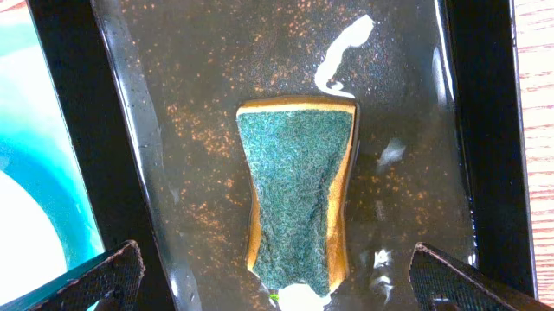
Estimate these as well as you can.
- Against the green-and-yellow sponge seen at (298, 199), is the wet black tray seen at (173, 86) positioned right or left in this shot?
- left
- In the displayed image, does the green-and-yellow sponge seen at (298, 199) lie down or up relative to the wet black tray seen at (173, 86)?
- down
